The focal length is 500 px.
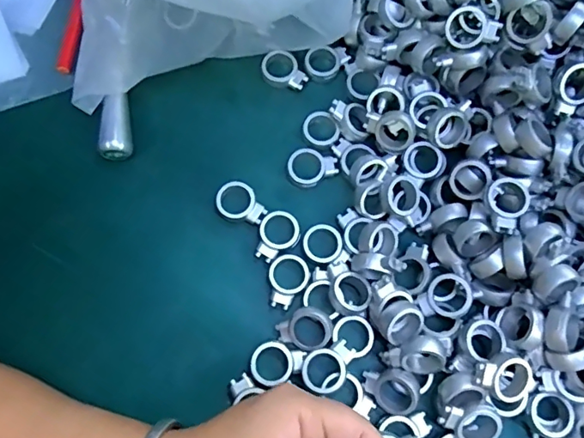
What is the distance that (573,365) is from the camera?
0.274m

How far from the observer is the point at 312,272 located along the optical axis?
12.57 inches

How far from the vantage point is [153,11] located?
364mm

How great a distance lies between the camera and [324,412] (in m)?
0.236

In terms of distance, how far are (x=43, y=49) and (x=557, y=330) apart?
1.269 ft

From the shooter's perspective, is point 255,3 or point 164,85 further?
point 164,85

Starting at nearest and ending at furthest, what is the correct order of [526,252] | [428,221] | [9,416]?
[9,416] → [526,252] → [428,221]

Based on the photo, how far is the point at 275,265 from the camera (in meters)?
0.318

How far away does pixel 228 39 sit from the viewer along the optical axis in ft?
1.130

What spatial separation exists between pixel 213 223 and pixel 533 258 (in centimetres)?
20.1

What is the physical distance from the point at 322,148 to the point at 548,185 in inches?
5.81

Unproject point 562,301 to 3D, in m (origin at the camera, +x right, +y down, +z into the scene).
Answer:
(0.156, 0.047, 0.283)

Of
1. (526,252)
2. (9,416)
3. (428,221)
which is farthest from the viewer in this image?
(428,221)

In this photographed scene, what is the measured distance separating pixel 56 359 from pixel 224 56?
230mm

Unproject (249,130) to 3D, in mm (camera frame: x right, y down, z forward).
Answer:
(-30, -63, 352)

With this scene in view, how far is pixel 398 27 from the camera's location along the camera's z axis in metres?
0.338

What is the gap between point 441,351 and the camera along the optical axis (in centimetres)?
28.6

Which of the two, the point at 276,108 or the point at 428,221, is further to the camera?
the point at 276,108

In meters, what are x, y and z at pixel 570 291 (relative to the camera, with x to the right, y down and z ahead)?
(0.163, 0.042, 0.286)

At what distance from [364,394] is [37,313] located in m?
0.212

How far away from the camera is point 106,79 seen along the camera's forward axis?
1.081 feet

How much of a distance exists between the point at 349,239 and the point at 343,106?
91 millimetres
